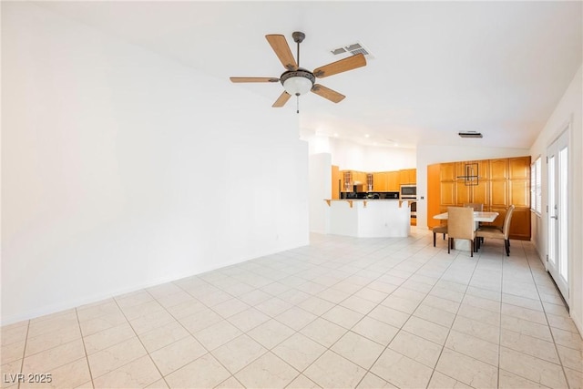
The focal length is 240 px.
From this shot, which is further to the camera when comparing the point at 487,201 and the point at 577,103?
the point at 487,201

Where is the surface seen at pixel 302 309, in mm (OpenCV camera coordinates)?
(124, 1247, 2564)

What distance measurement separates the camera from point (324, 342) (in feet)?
6.52

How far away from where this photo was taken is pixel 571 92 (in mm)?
2578

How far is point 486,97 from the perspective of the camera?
338 cm

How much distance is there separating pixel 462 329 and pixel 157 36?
458cm

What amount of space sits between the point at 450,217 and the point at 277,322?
4241 millimetres

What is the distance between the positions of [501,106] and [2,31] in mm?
6198

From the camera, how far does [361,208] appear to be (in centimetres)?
655

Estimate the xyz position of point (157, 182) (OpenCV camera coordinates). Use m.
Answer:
(-1.87, -0.16, 3.29)

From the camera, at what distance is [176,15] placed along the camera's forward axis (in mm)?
2521

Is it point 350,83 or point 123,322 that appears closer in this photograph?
point 123,322

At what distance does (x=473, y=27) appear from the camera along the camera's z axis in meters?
2.11

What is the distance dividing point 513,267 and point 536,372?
2.99m

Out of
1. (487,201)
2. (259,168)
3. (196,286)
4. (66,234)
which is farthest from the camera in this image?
(487,201)

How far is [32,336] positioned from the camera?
6.95 ft

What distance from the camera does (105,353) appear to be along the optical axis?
1.89 metres

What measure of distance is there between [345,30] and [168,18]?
193 cm

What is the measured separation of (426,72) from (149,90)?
3.63m

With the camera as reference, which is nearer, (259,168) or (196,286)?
(196,286)

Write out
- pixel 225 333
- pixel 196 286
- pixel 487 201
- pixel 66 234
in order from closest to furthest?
pixel 225 333 → pixel 66 234 → pixel 196 286 → pixel 487 201

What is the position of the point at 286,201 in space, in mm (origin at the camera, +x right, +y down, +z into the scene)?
(-110, 160, 5184)

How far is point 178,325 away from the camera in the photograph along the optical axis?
2.28 meters
